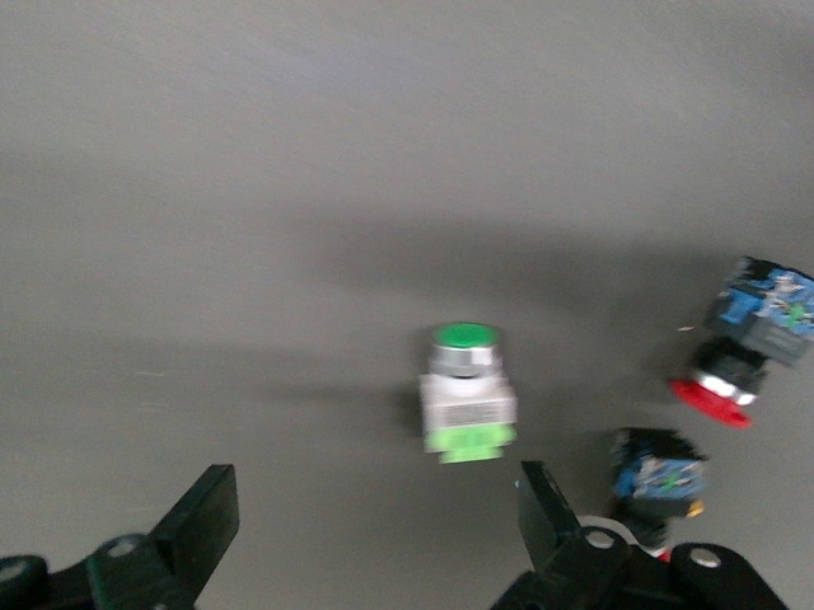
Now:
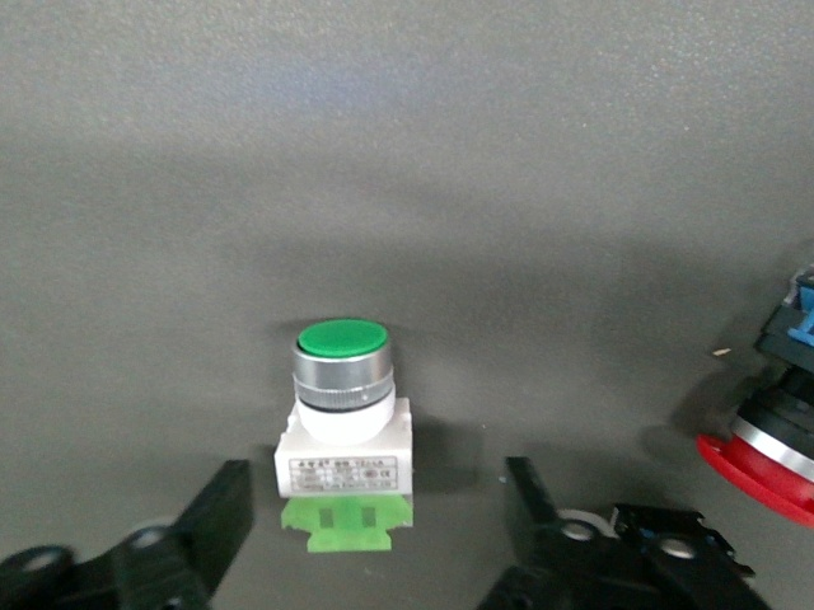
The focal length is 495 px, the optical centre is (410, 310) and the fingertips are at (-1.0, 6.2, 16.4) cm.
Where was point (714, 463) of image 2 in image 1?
[680, 394]
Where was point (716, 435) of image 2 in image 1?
[682, 378]
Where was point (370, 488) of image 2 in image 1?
[485, 421]
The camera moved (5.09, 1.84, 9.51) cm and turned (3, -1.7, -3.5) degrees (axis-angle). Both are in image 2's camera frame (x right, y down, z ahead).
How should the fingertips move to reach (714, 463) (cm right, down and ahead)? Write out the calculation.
Same point in image 1: (680, 394)
Lens distortion: small
Without the rotation = (680, 394) rotated by (-3, 1.7, 3.5) degrees = (696, 440)
Shift in y = 440 - 463 = -23 px
Pixels from centre = 440 - 310 = 130 px
Depth = (focal length × move down - pixels from centre × move ahead) / shift = (495 × 1.84 - 130 × 9.51) / (-23) = (910.8 - 1236.3) / (-23) = -325.5 / (-23) = 14.2 cm
Right of the camera = (x - centre x) × depth / focal length = (714 - 410) × 14.2 / 495 = 8.7 cm
Down from the camera = (y - centre y) × depth / focal length = (463 - 310) × 14.2 / 495 = 4.4 cm
From the fingertips = (right, down, depth) - fingertips = (8.7, 4.4, 14.2) - (-1.0, 6.2, 16.4) = (9.7, -1.8, -2.2) cm
Is that point where the fingertips would close? no
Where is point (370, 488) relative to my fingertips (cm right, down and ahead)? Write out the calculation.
Same point in image 1: (485, 421)
Lens distortion: small
Without the rotation = (485, 421) rotated by (-3, 1.7, 3.5) degrees = (493, 454)
Shift in x = 493 - 370 = 123 px
Pixels from centre = 493 - 410 = 83 px
Depth = (focal length × move right - pixels from centre × move ahead) / shift = (495 × 5.09 - 83 × 9.51) / 123 = (2519.55 - 789.33) / 123 = 1730.22 / 123 = 14.1 cm
Right of the camera = (x - centre x) × depth / focal length = (370 - 410) × 14.1 / 495 = -1.1 cm
Down from the camera = (y - centre y) × depth / focal length = (488 - 310) × 14.1 / 495 = 5.1 cm
From the fingertips = (right, down, depth) - fingertips = (-1.1, 5.1, 14.1) - (-1.0, 6.2, 16.4) = (-0.1, -1.1, -2.3) cm
Is that point where the fingertips would close? maybe
